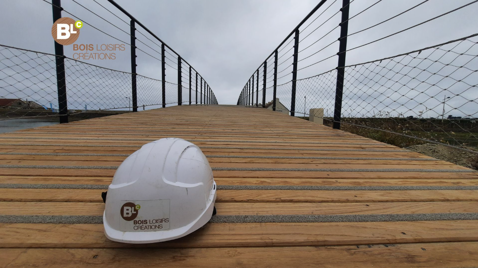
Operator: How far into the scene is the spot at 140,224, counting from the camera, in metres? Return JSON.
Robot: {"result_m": 0.512}
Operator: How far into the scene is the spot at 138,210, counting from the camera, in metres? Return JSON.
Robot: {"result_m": 0.510}
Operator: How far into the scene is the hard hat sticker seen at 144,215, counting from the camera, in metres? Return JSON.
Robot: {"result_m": 0.509}
